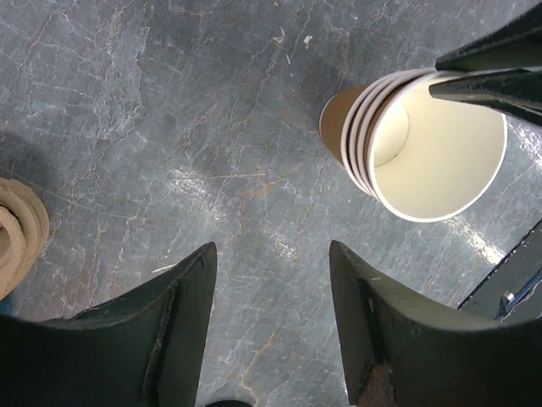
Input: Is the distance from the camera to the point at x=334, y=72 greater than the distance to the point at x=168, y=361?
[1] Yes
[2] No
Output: [1]
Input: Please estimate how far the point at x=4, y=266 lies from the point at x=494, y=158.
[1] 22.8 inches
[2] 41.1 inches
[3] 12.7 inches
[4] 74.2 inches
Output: [3]
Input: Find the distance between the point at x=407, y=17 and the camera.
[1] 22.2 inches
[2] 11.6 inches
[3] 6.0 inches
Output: [2]
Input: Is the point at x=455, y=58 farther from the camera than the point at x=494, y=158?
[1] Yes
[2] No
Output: [2]
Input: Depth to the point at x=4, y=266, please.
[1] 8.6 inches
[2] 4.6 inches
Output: [1]
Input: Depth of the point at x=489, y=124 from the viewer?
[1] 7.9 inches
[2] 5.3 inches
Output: [1]
